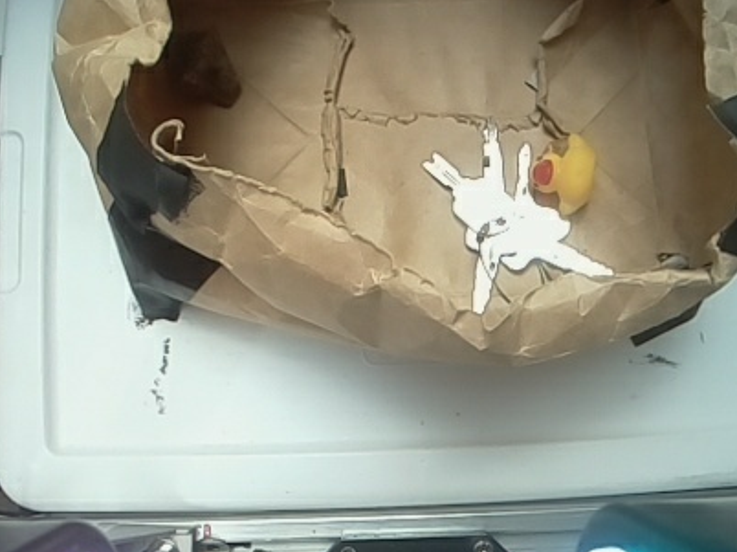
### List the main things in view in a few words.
Paper bag, rubber duck, white spiky object, black tape, white surface

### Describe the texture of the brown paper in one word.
Crumpled

### From the viewpoint of this shot, is point (367, 176) under 20 centimetres away? Yes or no?
No.

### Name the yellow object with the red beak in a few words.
A rubber duck

### Taking the bag at (305, 263) as the closer one, how much farther is the point at (508, 219)? Round it. Write numbers in words.
Thirteen centimetres.

### Estimate the camera's range to point (734, 431). Round it. Write numbers in words.
Twenty-nine centimetres.

